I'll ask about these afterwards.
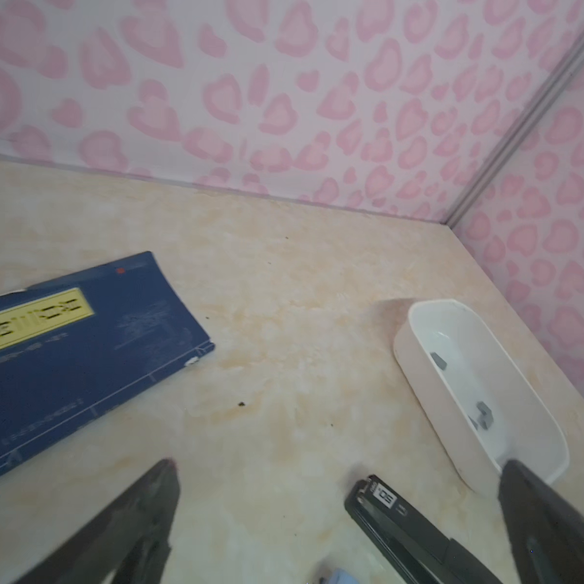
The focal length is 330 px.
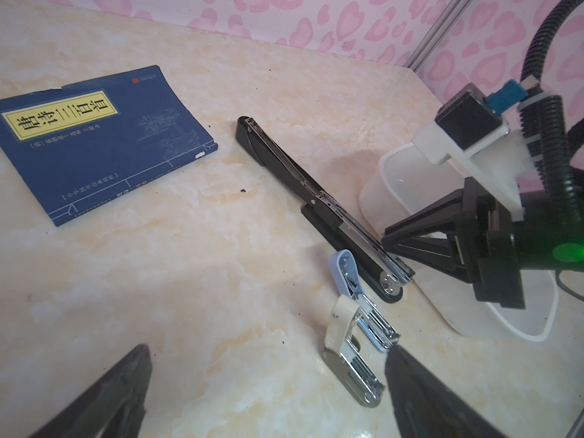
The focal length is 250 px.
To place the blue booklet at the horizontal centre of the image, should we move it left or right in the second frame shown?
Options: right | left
right
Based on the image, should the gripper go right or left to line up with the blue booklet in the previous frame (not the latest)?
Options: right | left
left
